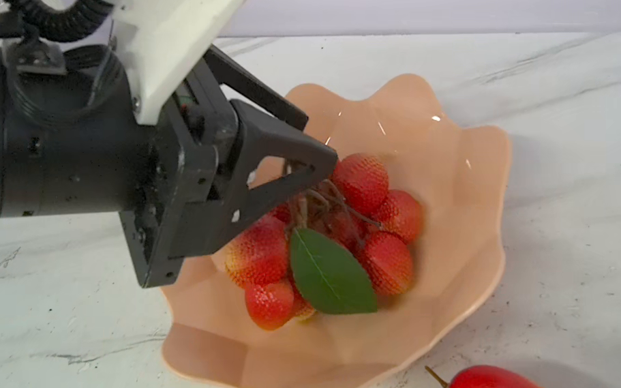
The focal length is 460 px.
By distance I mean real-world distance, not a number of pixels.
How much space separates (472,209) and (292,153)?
5.76 inches

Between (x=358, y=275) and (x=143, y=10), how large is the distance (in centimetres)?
18.1

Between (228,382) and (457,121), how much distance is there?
10.90 inches

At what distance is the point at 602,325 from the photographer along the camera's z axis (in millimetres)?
266

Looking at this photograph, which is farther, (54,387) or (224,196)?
(54,387)

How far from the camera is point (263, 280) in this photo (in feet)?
0.925

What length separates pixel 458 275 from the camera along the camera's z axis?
0.274 meters

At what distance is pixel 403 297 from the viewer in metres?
0.296

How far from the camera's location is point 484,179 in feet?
0.943

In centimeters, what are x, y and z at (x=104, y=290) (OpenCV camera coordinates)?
(-19.0, 8.2, 42.1)

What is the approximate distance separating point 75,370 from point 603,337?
37.2cm

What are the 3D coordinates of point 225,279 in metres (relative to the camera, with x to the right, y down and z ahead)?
(-0.064, 0.059, 0.347)

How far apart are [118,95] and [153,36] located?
0.91 inches

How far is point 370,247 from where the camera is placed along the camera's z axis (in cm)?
29.2

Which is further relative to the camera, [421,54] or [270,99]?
[421,54]

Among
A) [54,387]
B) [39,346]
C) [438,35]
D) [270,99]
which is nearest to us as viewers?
[270,99]

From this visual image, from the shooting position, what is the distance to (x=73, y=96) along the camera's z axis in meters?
0.149

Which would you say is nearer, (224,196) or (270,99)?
(224,196)

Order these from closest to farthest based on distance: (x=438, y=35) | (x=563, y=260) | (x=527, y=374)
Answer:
(x=527, y=374) → (x=563, y=260) → (x=438, y=35)

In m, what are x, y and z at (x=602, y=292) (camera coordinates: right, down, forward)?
(0.168, 0.053, 0.277)

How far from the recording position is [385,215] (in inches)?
12.00

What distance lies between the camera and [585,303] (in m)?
0.276

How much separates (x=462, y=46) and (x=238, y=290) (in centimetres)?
32.0
